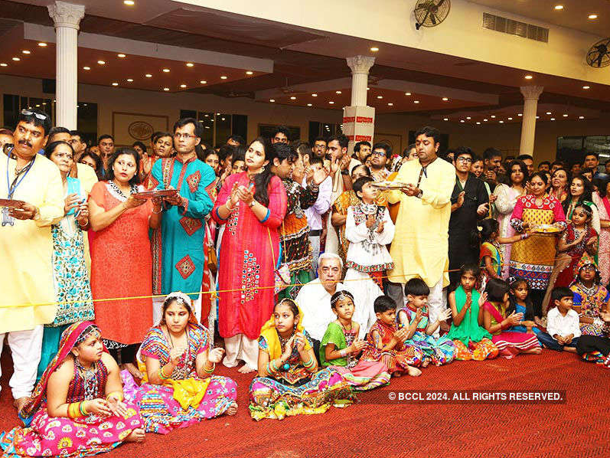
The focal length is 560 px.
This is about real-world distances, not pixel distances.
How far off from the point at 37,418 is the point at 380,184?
2.52 m

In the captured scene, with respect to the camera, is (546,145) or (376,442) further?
(546,145)

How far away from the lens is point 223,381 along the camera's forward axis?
3.10m

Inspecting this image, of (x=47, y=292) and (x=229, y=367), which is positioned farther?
(x=229, y=367)

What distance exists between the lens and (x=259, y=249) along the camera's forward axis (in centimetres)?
380

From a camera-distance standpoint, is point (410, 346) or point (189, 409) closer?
point (189, 409)

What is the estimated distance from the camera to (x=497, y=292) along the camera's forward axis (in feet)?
14.9

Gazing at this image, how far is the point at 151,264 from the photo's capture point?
11.7 feet

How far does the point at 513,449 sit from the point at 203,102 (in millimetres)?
14619

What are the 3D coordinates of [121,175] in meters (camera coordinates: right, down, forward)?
(-1.13, -0.33, 3.43)

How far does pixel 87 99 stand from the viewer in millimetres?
14313

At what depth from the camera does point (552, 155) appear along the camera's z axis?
65.0ft

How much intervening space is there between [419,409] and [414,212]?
1607 mm

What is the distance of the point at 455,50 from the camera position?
8677mm

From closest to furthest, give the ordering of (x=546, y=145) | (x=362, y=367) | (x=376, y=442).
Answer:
(x=376, y=442)
(x=362, y=367)
(x=546, y=145)

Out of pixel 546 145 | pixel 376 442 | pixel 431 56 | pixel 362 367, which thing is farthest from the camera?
pixel 546 145

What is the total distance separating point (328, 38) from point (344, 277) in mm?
4600

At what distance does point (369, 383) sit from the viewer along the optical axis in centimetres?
347

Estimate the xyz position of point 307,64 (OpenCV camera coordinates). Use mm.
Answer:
(43, -3188, 10909)

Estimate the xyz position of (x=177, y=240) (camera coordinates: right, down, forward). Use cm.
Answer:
(-85, 8, 374)

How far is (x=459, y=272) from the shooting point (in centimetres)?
459

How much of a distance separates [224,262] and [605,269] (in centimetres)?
397

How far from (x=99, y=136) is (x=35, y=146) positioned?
1248 centimetres
